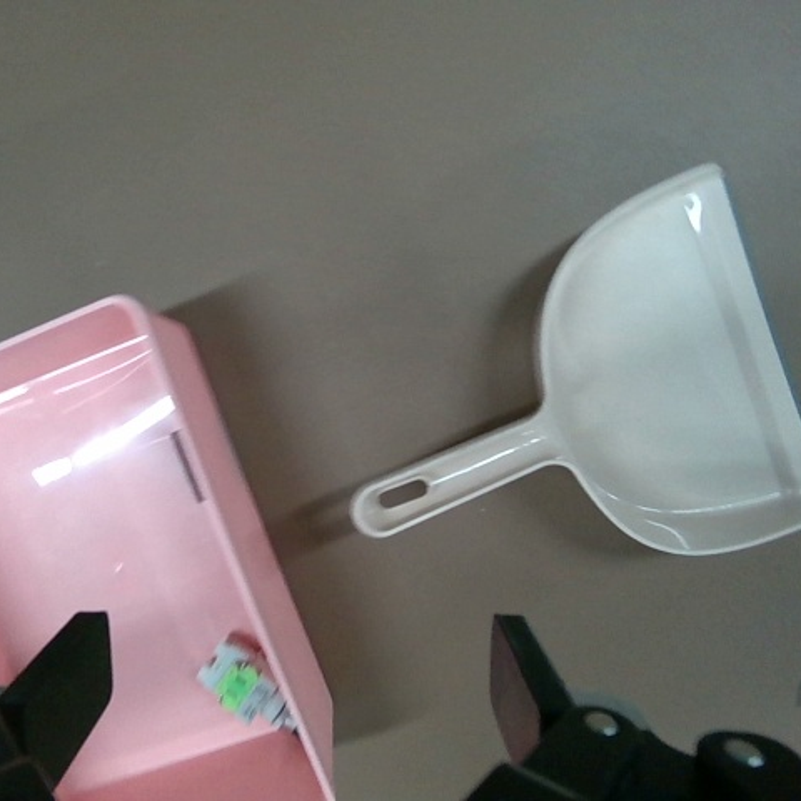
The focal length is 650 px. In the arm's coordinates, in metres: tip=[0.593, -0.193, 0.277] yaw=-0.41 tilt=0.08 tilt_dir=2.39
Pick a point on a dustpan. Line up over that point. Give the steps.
Dustpan: at (668, 409)
Spot straight below the gripper: (359, 473)
Offset right in the image ≈ 0.204 m
Offset up in the image ≈ 0.041 m
Image right, in the arm's axes = (cos(yaw), sin(yaw)) = (cos(-0.41), sin(-0.41)) = (0.917, -0.399)
Image up, in the arm's axes = (-sin(yaw), cos(yaw)) = (0.399, 0.917)
Move = offset right · image right + offset up · image up = 0.204 · (0.917, -0.399) + 0.041 · (0.399, 0.917) = (0.203, -0.044) m
New position = tip + move = (0.593, -0.193) + (0.203, -0.044) = (0.796, -0.237) m
Distance to move = √(0.203² + (-0.044)²) = 0.208 m
Lined up before moving (within 0.02 m)? 0.208 ≥ 0.02, so no
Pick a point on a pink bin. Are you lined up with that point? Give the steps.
Pink bin: at (49, 476)
Spot straight below the gripper: (359, 473)
Offset right in the image ≈ -0.223 m
Offset up in the image ≈ -0.002 m
Image right, in the arm's axes = (cos(yaw), sin(yaw)) = (cos(-0.41), sin(-0.41)) = (0.917, -0.399)
Image up, in the arm's axes = (-sin(yaw), cos(yaw)) = (0.399, 0.917)
Move = offset right · image right + offset up · image up = -0.223 · (0.917, -0.399) + (-0.002) · (0.399, 0.917) = (-0.205, 0.087) m
New position = tip + move = (0.593, -0.193) + (-0.205, 0.087) = (0.388, -0.106) m
Distance to move = √((-0.205)² + 0.087²) = 0.223 m
Lined up (within 0.02 m)? 0.223 ≥ 0.02, so no
